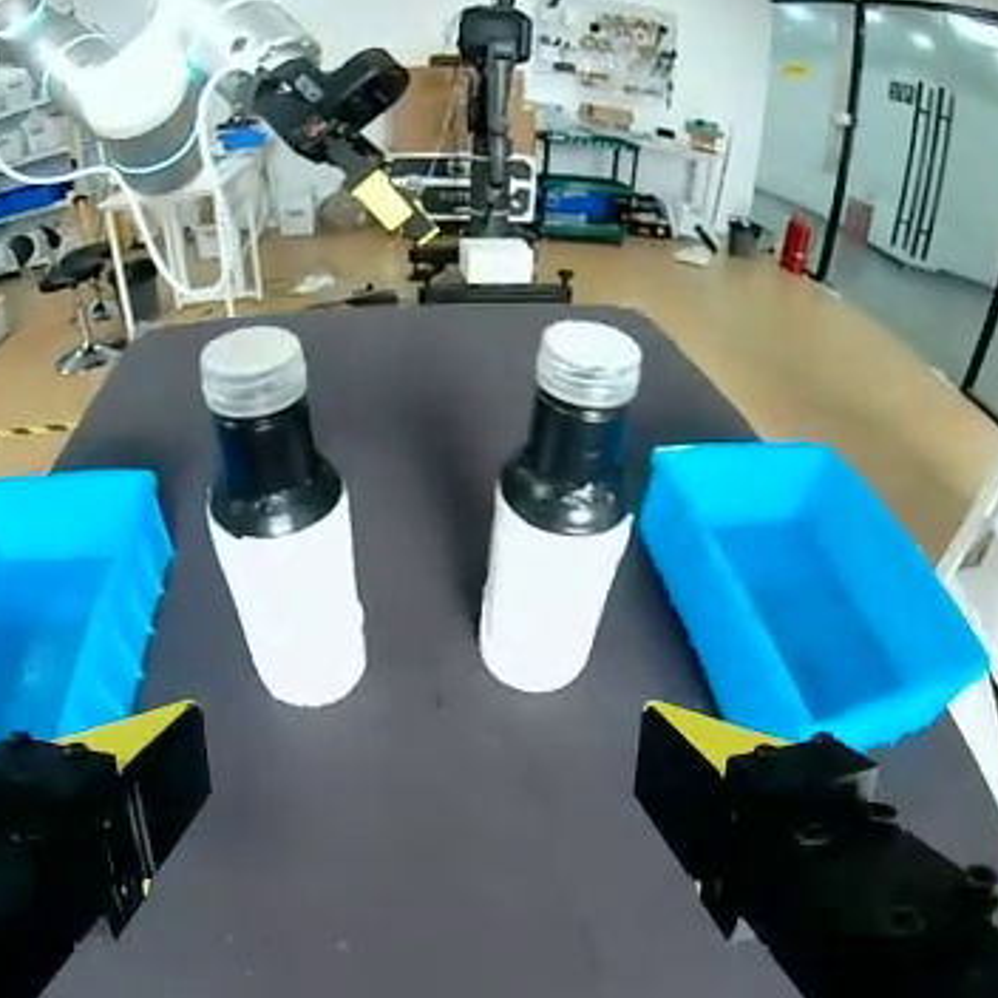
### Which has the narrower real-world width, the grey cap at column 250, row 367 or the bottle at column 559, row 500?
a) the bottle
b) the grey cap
b) the grey cap

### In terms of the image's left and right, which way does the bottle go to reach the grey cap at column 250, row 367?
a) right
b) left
b) left

